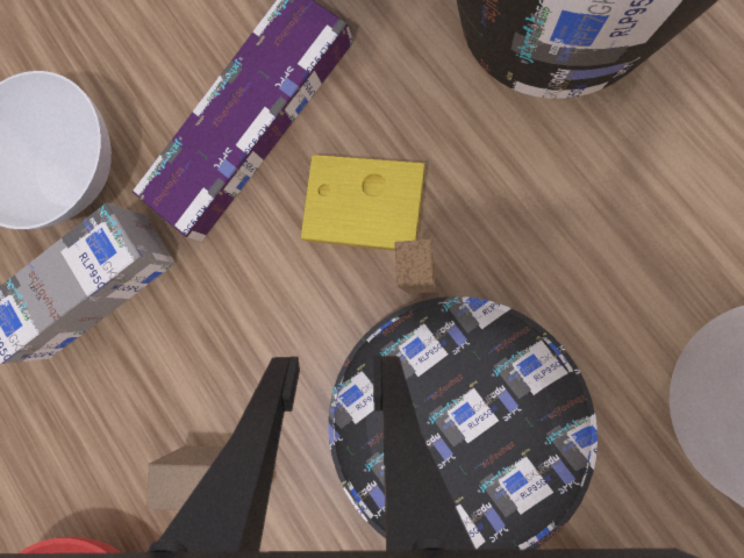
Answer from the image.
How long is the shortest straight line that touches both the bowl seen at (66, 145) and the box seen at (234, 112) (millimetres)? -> approximately 20 mm
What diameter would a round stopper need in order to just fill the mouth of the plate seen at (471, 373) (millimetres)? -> approximately 154 mm
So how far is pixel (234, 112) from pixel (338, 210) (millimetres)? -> approximately 96 mm
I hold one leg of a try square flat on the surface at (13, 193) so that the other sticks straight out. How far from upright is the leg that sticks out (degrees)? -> approximately 52 deg
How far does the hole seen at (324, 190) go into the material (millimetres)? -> approximately 4 mm
